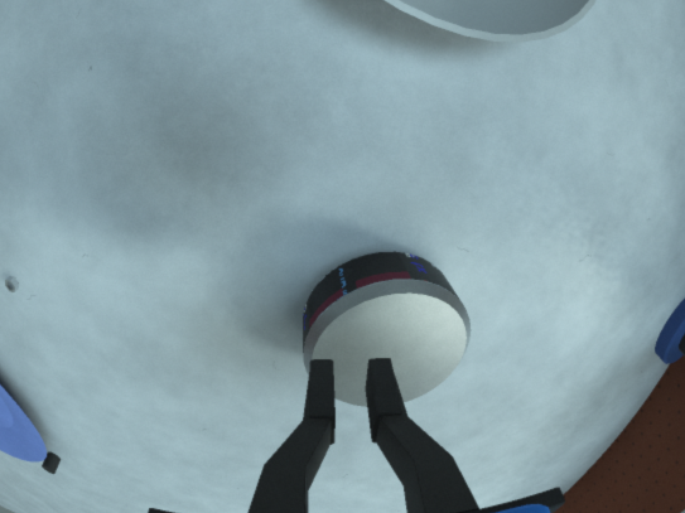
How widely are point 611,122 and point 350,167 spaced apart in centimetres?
15.8

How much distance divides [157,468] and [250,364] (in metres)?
0.202

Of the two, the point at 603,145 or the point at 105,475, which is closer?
the point at 603,145

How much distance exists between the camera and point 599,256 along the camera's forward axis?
7.57 inches

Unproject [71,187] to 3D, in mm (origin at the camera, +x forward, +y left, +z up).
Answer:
(137, 138, 36)

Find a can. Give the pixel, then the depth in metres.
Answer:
(385, 323), 0.150 metres

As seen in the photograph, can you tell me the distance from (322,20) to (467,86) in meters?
0.070

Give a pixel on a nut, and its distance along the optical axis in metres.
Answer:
(11, 284), 0.151 metres

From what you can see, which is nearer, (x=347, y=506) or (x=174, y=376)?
(x=174, y=376)

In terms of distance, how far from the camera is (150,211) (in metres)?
0.149

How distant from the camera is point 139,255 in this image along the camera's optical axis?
159 millimetres

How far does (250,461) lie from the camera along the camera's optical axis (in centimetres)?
26.0

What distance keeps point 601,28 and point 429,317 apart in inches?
7.27

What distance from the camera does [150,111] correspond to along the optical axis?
0.128m

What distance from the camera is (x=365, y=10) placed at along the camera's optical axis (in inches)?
4.67

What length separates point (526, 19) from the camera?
0.340ft

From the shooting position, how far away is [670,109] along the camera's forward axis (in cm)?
14.5

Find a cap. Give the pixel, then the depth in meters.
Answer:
(51, 463), 0.247 meters

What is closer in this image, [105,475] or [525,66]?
[525,66]

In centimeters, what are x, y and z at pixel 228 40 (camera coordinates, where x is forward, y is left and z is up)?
(11.9, 4.6, 8.9)
